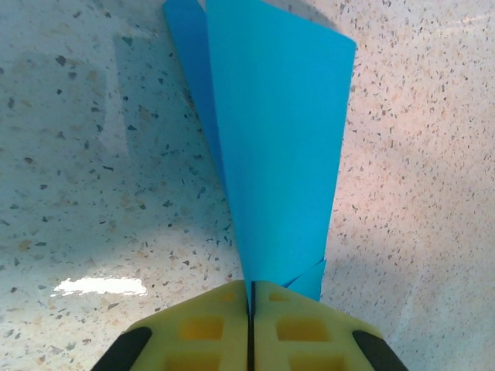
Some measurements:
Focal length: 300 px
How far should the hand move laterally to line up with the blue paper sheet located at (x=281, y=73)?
0.4 in right
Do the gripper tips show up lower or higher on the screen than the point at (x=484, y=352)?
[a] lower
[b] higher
b
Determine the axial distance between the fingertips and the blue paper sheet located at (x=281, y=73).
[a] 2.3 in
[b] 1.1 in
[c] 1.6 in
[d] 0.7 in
a
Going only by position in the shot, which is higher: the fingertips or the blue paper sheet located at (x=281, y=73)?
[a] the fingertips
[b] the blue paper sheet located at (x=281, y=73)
b
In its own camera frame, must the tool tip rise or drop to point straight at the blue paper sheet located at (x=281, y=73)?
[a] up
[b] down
a
